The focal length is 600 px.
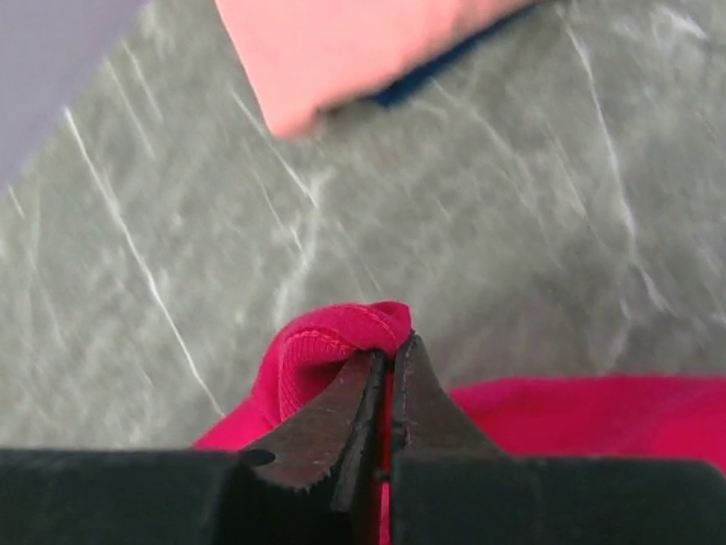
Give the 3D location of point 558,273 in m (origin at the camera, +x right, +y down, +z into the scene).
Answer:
(0.101, 0.000, 0.300)

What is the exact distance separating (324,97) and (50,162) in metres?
0.237

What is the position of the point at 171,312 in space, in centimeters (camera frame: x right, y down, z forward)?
(-11.8, 2.5, 38.0)

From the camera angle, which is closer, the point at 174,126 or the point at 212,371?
the point at 212,371

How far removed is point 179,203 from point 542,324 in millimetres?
238

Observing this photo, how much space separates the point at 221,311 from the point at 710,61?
0.997 ft

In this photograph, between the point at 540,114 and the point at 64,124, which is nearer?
the point at 540,114

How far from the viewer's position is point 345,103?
1.178 feet

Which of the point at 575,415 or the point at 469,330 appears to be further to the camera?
the point at 469,330

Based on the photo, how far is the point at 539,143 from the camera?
12.37 inches

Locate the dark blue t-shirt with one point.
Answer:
(440, 65)

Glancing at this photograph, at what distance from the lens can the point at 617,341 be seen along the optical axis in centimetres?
28.5

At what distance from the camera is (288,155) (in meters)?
0.367

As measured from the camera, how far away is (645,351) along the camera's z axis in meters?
0.280

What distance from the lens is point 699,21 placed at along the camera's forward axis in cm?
29.4

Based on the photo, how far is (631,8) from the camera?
0.307 metres

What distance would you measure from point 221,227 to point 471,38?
187 mm

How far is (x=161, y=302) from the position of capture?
38.3 centimetres
